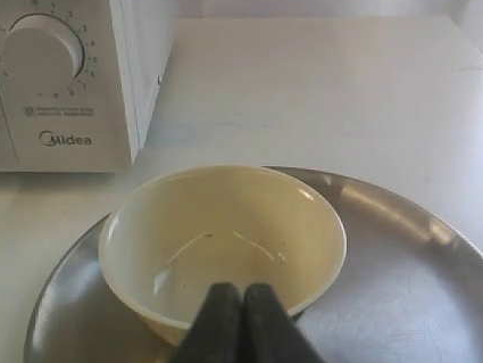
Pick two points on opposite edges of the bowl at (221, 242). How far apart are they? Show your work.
Physical size ≈ 12.7 cm
Edges: (103, 277), (339, 217)
Size in the image = √((339 − 103)² + (277 − 217)²) = 244 px
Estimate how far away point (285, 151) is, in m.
0.462
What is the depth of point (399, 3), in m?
0.745
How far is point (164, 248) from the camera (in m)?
0.332
